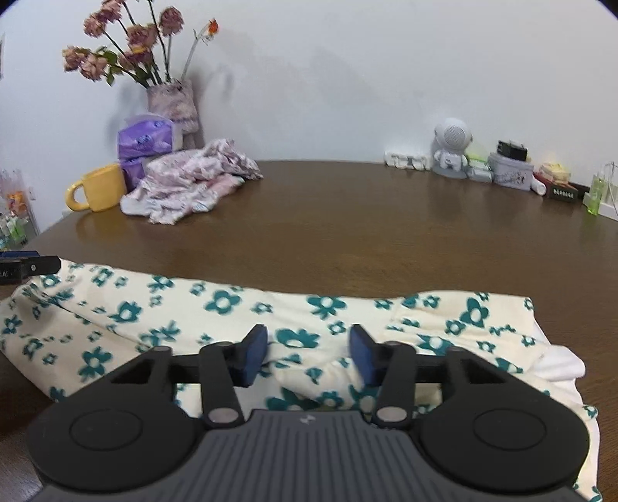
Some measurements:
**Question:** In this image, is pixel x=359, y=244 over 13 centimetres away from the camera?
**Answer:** yep

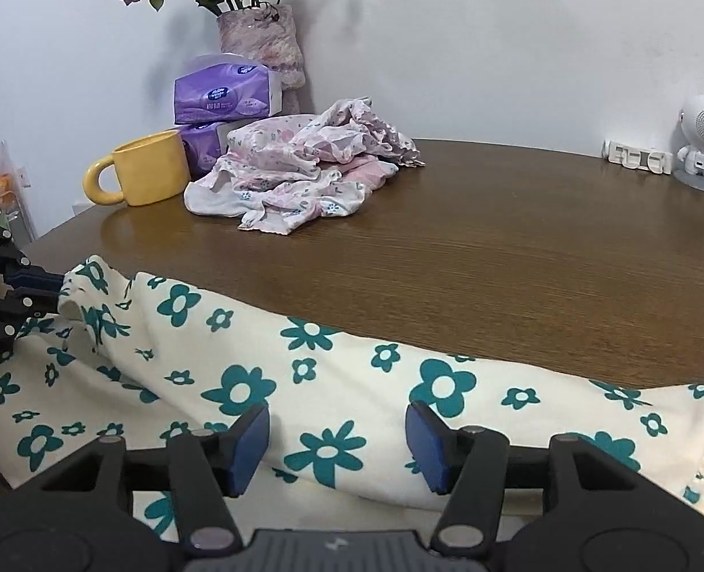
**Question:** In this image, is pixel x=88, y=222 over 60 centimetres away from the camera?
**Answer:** nope

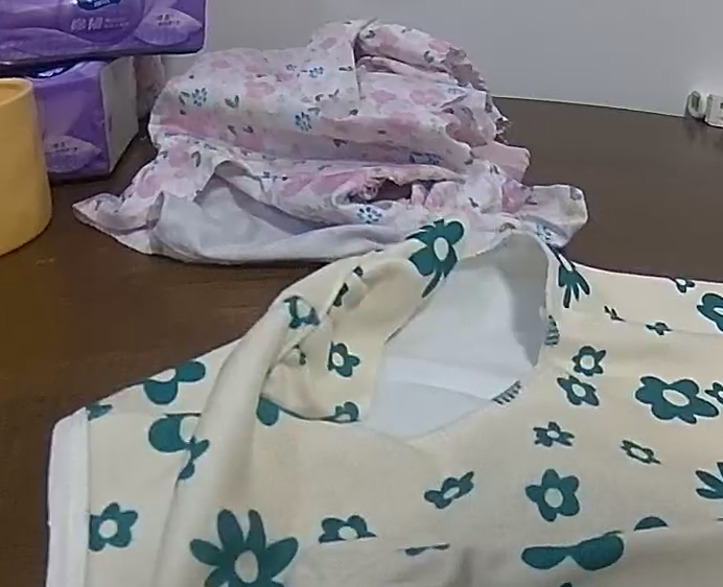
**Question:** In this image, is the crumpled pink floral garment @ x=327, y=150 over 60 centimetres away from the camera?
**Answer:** nope

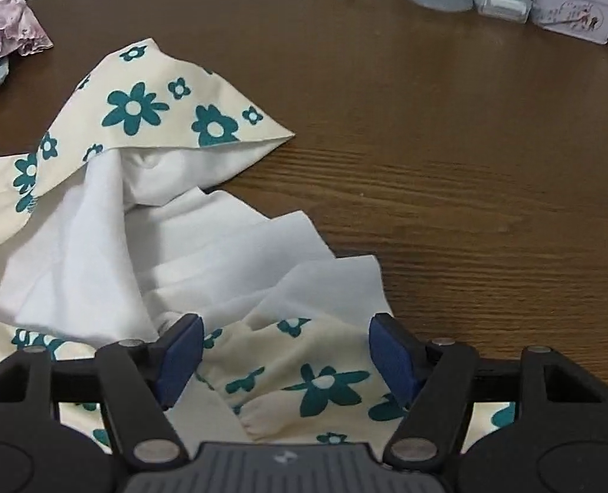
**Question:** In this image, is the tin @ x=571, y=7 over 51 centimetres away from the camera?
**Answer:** nope

